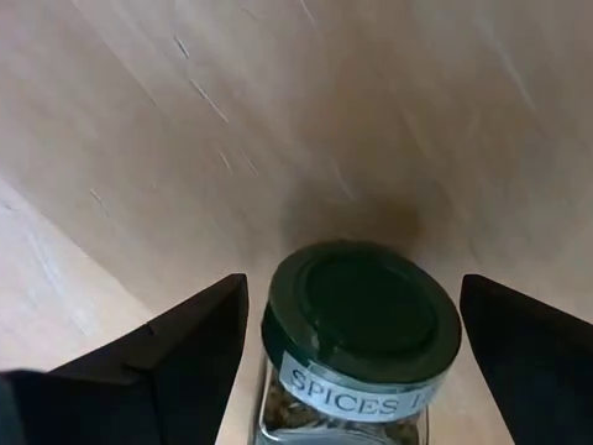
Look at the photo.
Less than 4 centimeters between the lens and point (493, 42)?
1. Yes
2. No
2

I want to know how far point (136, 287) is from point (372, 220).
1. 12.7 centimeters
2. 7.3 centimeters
2

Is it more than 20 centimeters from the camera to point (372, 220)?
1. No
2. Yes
1

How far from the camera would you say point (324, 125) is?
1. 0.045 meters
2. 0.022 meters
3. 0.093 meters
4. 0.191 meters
3

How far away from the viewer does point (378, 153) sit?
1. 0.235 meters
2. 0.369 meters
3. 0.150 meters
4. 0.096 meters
4

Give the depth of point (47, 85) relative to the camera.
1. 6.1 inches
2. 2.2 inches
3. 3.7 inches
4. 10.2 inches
3

